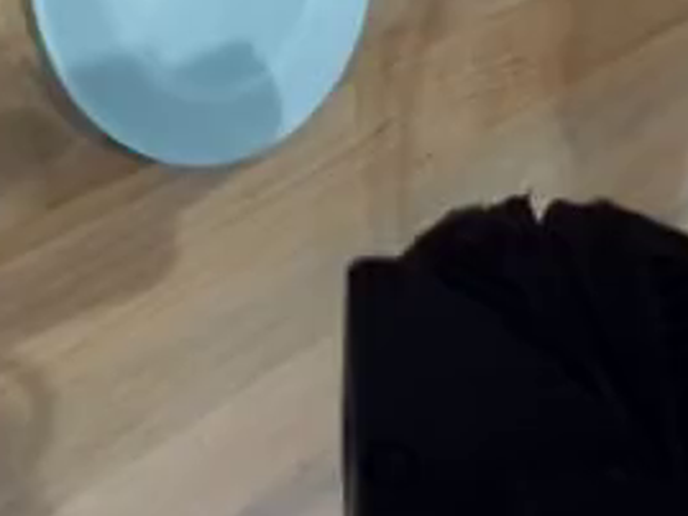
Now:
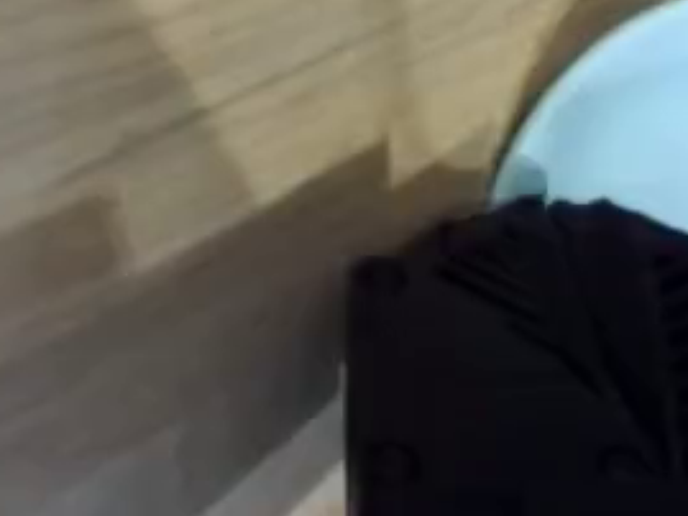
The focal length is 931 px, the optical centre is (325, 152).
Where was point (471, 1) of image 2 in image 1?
out of view
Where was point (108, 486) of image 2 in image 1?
out of view
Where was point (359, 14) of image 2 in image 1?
out of view
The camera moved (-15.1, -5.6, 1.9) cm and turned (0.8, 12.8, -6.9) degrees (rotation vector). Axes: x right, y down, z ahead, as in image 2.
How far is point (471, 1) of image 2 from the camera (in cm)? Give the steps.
Match in image 1: out of view, so can't triangulate
Estimated depth: about 17.1 cm
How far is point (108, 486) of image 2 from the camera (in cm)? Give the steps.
Match in image 1: out of view, so can't triangulate
Estimated depth: about 13.3 cm
